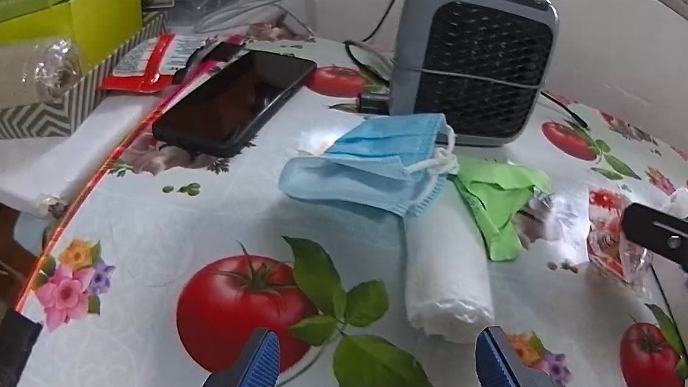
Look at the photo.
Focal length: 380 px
Prompt: From the viewpoint of someone standing in front of the camera but facing away from the lens, on which side, left or right, does the blue face mask sit relative to the black phone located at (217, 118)?
Response: Right.

Prompt: Which side of the black phone would I tap, left or right as seen in the image, to move it closer to the grey heater?
Response: Left.

Prompt: Using screen coordinates where y increases downward, is the dy needed to move a cursor from the grey heater to the blue face mask negative or positive?
Response: Positive.

